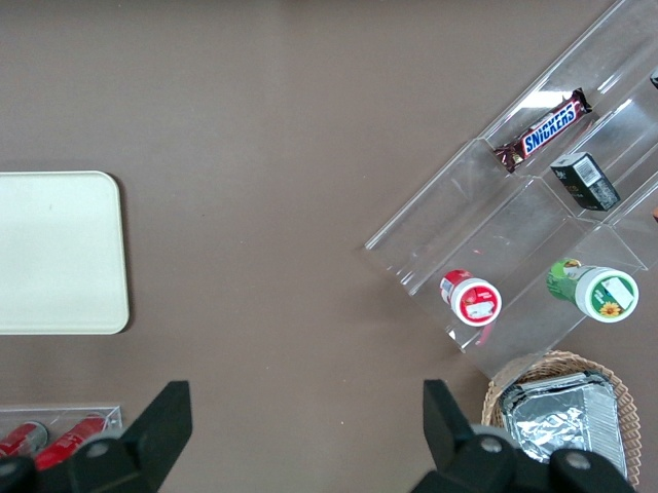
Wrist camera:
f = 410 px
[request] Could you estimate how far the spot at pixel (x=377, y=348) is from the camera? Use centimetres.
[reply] 64.0 cm.
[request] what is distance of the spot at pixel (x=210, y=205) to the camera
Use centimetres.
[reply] 62.0 cm.
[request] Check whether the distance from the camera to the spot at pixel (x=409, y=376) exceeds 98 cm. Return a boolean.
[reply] false
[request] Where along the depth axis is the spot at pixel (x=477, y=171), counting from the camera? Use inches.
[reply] The spot at pixel (x=477, y=171) sits about 23.4 in away.
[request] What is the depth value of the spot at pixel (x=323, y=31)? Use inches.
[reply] Roughly 22.8 in.
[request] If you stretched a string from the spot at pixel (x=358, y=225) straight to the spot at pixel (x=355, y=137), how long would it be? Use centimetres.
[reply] I get 13.0 cm.
